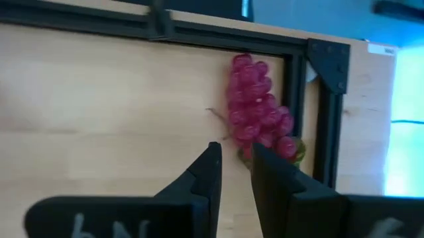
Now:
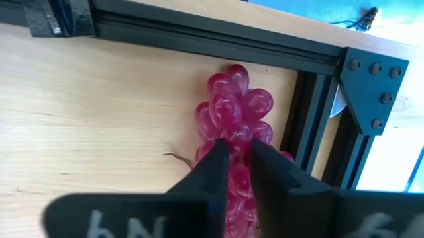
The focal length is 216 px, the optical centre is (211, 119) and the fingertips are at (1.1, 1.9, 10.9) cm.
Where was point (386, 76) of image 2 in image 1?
[337, 54]
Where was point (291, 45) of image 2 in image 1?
[275, 39]
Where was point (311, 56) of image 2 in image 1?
[288, 44]
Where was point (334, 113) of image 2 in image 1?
[309, 79]
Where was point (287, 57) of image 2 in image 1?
[274, 46]
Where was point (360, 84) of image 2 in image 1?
[321, 60]
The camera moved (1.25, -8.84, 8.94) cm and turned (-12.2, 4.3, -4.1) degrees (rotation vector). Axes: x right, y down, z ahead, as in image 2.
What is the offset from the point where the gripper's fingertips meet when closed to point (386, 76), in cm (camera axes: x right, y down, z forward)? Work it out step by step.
In image 1: (337, 54)
Lens distortion: small
Corrected for the turn = (337, 54) rotated by (12.2, -4.3, 4.1) degrees = (332, 13)
Shift in y = 13 − 76 = -63 px
Pixels from centre = 13 − 119 = -106 px
Depth = (focal length × move down − pixels from centre × move ahead) / shift = (216 × (-8.84) − (-106) × 8.94) / (-63) = (-1909.44 − (-947.64)) / (-63) = -961.8 / (-63) = 15.3 cm
Right of the camera ≈ 12.6 cm
Down from the camera ≈ -3.1 cm
Offset = (right, down, depth) − fingertips = (12.6, -3.1, 15.3) − (1.1, 1.9, 10.9) = (11.5, -5.0, 4.4) cm
Is that point where the fingertips would close? no
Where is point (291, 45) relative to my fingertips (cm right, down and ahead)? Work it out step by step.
In image 1: (275, 39)
Lens distortion: small
Corrected for the turn = (275, 39) rotated by (12.2, -4.3, 4.1) degrees = (271, -11)
Shift in y = -11 − 45 = -56 px
Pixels from centre = -11 − 119 = -130 px
Depth = (focal length × move down − pixels from centre × move ahead) / shift = (216 × (-8.84) − (-130) × 8.94) / (-56) = (-1909.44 − (-1162.2)) / (-56) = -747.24 / (-56) = 13.3 cm
Right of the camera = (x − centre x) × depth / focal length = (291 − 211) × 13.3 / 216 = 4.9 cm
Down from the camera = (y − centre y) × depth / focal length = (45 − 119) × 13.3 / 216 = -4.6 cm
Offset = (right, down, depth) − fingertips = (4.9, -4.6, 13.3) − (1.1, 1.9, 10.9) = (3.8, -6.5, 2.4) cm
Is that point where the fingertips would close? no
